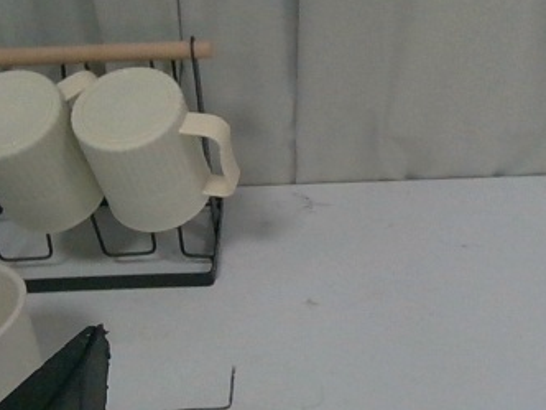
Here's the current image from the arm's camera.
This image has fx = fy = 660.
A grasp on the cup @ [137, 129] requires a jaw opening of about 3 in.
